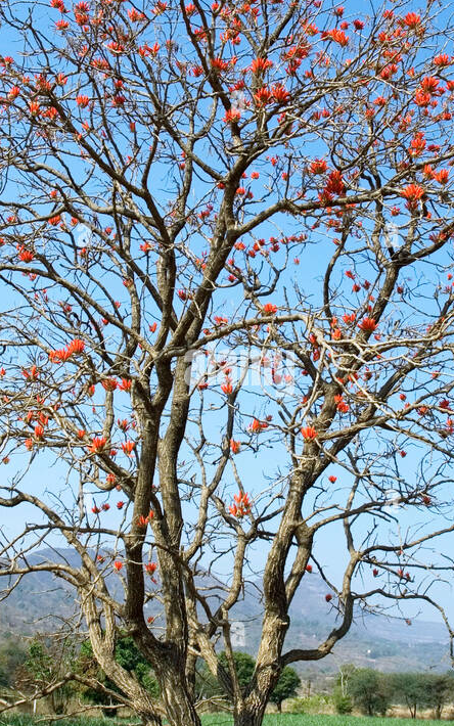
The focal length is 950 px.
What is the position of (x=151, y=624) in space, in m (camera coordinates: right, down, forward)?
(-0.35, 1.22, 4.39)

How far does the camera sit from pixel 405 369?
4226mm

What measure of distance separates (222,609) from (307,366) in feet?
4.69

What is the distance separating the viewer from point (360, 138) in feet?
15.4

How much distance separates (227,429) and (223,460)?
0.21 metres

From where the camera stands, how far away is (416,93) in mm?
4376

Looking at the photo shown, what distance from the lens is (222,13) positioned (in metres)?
4.11

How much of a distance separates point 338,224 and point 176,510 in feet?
5.63

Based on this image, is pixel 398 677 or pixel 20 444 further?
pixel 398 677

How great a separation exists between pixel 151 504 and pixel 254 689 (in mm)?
1144

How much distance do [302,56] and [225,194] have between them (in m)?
0.71

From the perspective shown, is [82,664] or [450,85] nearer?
[450,85]

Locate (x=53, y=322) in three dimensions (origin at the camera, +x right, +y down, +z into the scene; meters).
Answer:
(-0.77, -0.18, 4.23)

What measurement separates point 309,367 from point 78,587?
156cm

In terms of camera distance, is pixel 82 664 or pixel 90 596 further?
pixel 82 664

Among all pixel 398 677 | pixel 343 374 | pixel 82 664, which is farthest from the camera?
pixel 398 677

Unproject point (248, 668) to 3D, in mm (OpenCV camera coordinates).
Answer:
(466, 6474, 19781)

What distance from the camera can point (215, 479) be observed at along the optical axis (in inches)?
216

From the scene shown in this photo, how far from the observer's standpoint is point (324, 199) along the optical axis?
4227 millimetres

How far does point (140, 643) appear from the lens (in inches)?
166

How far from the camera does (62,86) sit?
4.14 m

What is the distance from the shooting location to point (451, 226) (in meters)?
4.33

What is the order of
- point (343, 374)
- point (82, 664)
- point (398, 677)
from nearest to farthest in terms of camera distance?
point (343, 374) → point (82, 664) → point (398, 677)
